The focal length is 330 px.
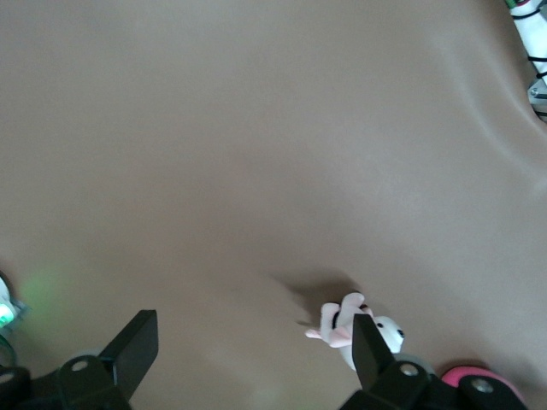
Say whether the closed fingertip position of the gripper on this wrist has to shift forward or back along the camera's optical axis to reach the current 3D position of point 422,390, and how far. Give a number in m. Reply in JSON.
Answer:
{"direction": "back", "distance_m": 0.068}

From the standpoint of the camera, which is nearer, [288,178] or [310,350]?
[288,178]

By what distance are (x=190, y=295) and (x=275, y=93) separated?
0.421m

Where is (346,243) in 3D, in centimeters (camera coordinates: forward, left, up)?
(64.0, -13.6, -6.8)

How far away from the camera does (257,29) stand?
48.8 cm

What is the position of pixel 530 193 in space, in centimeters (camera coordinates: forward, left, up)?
(62.5, -48.4, 2.9)

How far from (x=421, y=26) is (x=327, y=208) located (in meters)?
0.326

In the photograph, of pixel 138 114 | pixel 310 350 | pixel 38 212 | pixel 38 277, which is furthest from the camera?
pixel 310 350

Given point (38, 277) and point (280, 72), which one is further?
point (38, 277)

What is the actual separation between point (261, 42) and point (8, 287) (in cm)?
64.7

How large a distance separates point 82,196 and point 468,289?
0.785m

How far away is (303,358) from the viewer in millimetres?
750

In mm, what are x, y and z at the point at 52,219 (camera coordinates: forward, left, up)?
(581, 395, -18)

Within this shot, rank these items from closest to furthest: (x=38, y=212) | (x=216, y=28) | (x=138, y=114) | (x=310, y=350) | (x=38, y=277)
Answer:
(x=216, y=28), (x=138, y=114), (x=38, y=212), (x=38, y=277), (x=310, y=350)

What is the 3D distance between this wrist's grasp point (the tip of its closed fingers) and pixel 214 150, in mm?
430

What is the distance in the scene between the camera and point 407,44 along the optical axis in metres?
0.511

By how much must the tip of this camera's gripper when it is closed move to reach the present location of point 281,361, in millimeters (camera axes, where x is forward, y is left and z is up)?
(585, -23, -286)

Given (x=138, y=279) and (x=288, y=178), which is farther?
(x=138, y=279)

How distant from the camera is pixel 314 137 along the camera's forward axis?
0.556 meters

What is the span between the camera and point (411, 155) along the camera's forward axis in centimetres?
58.0

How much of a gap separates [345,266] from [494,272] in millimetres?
323

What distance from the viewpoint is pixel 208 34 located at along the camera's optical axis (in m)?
0.486

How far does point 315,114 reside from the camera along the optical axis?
54.2 centimetres

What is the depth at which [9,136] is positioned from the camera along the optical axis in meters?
0.523

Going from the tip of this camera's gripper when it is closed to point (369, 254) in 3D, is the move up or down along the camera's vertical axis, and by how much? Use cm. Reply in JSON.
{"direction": "down", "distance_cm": 2.9}

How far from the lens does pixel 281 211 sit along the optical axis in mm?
605

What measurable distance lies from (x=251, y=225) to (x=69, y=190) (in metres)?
0.318
